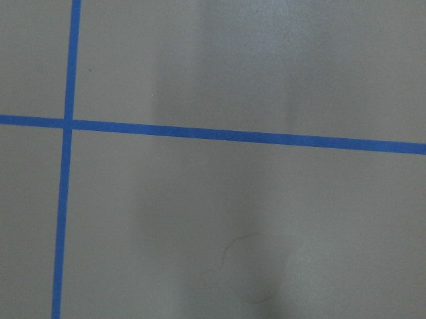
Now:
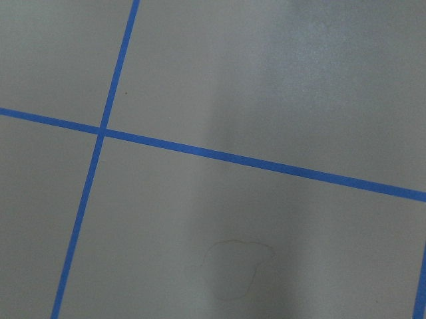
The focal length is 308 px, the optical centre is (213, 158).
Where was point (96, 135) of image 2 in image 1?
[61, 130]
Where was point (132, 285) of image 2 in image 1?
[141, 302]
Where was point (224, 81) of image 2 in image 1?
[215, 38]
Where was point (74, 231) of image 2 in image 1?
[58, 251]
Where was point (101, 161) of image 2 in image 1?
[74, 161]
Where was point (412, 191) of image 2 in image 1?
out of view
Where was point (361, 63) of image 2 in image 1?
out of view
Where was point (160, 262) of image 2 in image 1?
[171, 271]
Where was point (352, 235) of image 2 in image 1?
[394, 207]
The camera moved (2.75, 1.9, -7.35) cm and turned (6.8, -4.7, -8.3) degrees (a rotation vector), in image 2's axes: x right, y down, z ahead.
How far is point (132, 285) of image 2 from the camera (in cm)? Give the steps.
In image 1: (141, 302)
Lens distortion: small
Without the rotation = (141, 302) rotated by (-6.8, 4.7, 8.3) degrees = (140, 335)
Shift in y = 335 − 285 = 50 px
Pixels from centre = 335 − 158 = 177 px
Depth = (focal length × move down − pixels from centre × move ahead) / shift = (308 × 1.9 − 177 × (-7.35)) / 50 = (585.2 − (-1300.95)) / 50 = 1886.15 / 50 = 37.7 cm
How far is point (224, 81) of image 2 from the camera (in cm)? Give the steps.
In image 1: (215, 38)
Lens distortion: small
Without the rotation = (215, 38) rotated by (-6.8, 4.7, 8.3) degrees = (254, 81)
Shift in x = 254 − 224 = 30 px
Pixels from centre = 254 − 213 = 41 px
Depth = (focal length × move right − pixels from centre × move ahead) / shift = (308 × 2.75 − 41 × (-7.35)) / 30 = (847 − (-301.35)) / 30 = 1148.35 / 30 = 38.3 cm
